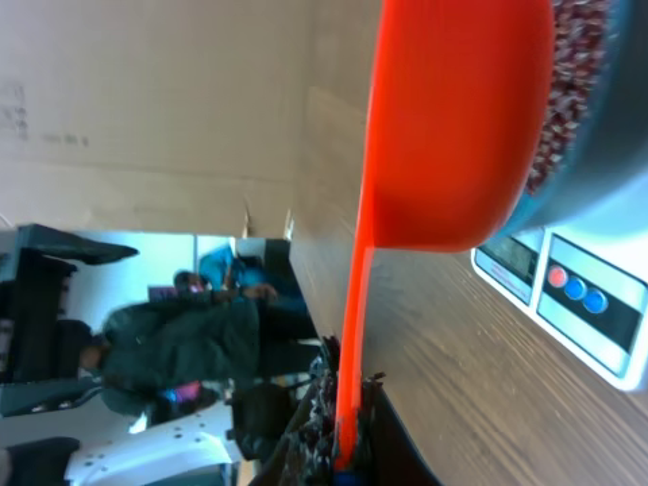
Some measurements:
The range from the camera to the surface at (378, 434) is 3 inches.
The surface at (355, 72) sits 27 inches from the camera.
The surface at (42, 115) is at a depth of 35 inches.
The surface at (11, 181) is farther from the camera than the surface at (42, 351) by 23 inches.
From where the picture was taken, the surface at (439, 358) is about 16 inches away.
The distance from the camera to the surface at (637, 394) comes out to 9 inches.
